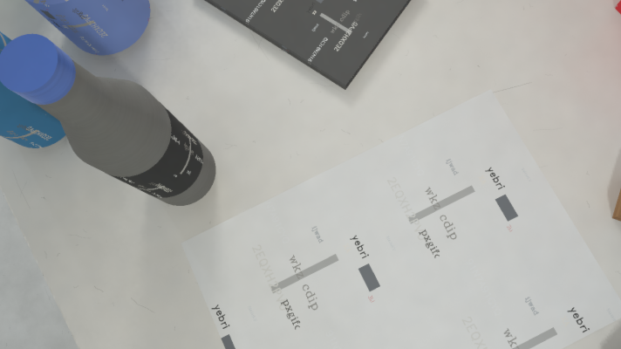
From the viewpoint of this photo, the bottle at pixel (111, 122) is 32.5 cm away.
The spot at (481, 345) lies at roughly 43.9 cm from the camera.
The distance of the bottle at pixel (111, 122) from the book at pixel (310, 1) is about 25.1 cm.
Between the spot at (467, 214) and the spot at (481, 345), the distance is 10.4 cm.
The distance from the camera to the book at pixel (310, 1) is 50.9 cm.
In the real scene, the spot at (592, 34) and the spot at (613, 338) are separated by 25.5 cm, point to point.
